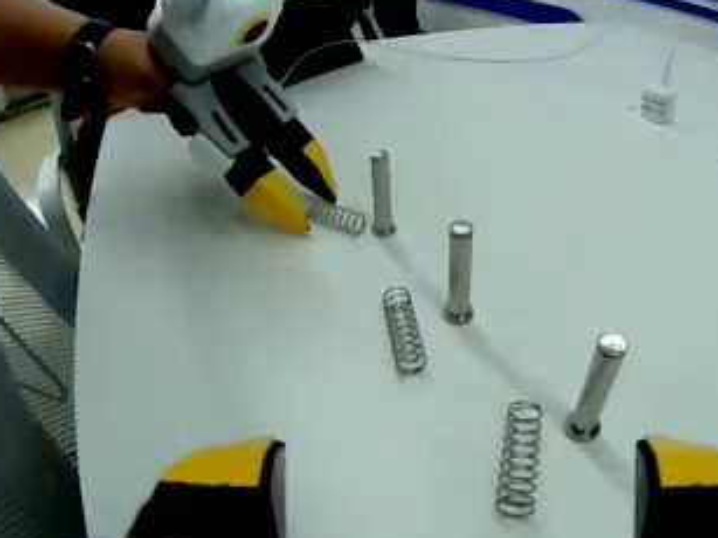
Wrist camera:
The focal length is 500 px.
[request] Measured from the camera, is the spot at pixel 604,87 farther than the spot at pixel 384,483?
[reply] Yep.
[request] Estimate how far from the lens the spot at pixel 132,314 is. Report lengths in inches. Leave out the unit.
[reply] 11.2
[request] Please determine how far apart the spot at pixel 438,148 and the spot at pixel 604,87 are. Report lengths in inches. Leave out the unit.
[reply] 12.3
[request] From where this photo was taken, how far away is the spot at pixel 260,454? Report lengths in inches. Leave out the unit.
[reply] 4.0
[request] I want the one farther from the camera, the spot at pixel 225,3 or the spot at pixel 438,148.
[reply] spot at pixel 438,148
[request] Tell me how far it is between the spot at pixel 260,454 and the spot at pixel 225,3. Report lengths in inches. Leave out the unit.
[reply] 10.0
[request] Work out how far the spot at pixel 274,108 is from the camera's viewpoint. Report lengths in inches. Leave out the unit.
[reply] 13.3
